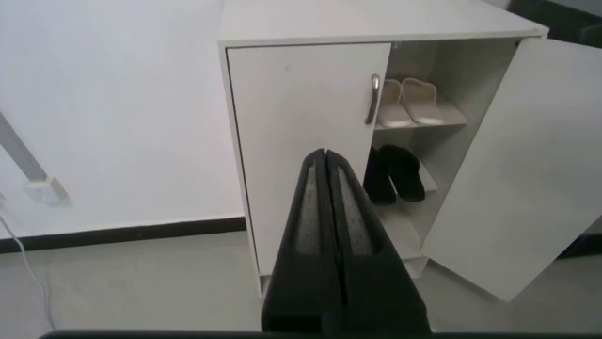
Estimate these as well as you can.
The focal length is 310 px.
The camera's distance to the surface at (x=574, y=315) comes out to 105 cm.
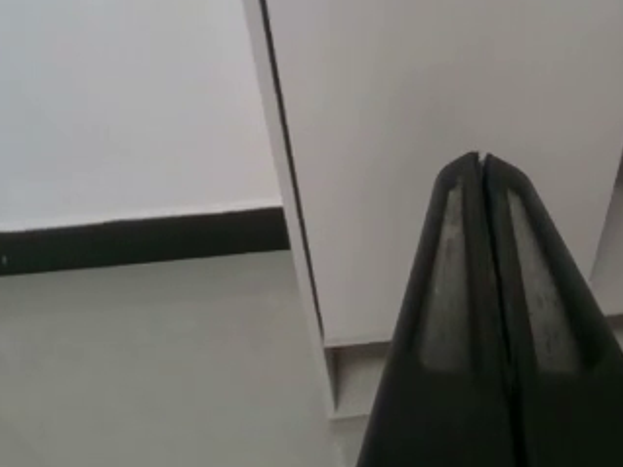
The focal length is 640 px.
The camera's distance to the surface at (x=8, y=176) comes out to 81 cm.
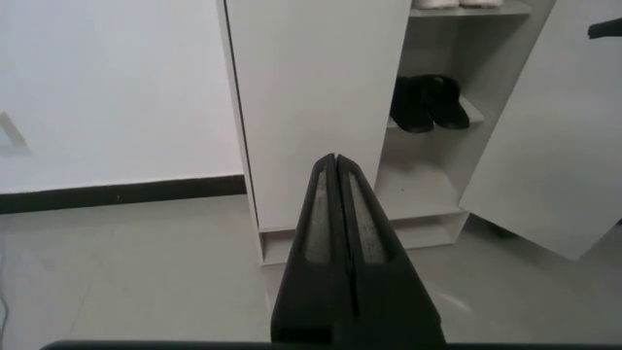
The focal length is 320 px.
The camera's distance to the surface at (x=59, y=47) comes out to 64 cm.
